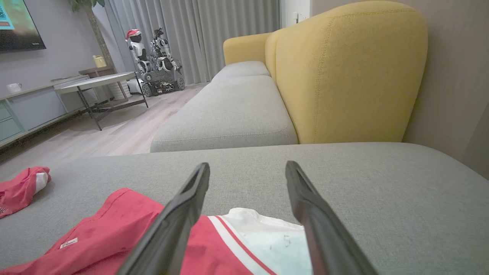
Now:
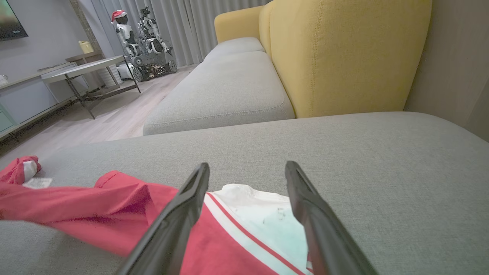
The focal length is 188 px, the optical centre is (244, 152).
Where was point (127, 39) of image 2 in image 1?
[139, 56]
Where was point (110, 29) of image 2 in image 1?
[123, 46]
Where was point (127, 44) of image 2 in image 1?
[139, 61]
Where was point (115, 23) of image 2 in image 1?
[129, 40]
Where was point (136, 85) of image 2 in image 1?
[144, 100]
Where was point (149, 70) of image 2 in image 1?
[158, 86]
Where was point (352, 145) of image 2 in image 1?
[352, 175]
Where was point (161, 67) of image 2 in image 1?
[169, 84]
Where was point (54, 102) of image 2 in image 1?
[63, 112]
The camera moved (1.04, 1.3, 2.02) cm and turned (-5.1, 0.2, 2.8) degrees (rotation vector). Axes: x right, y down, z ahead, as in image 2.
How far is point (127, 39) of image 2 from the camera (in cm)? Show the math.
Same point in image 1: (139, 56)
Lens distortion: small
With the camera's turn undone = (139, 56) rotated by (5.1, -0.2, -2.8) degrees = (128, 39)
Parallax in x = 128 - 127 = 1 px, too small to triangulate
Estimated depth ~ 303.5 cm
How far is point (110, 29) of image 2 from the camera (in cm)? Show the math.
Same point in image 1: (123, 46)
Lens distortion: too large to triangulate
Estimated depth ~ 321.6 cm
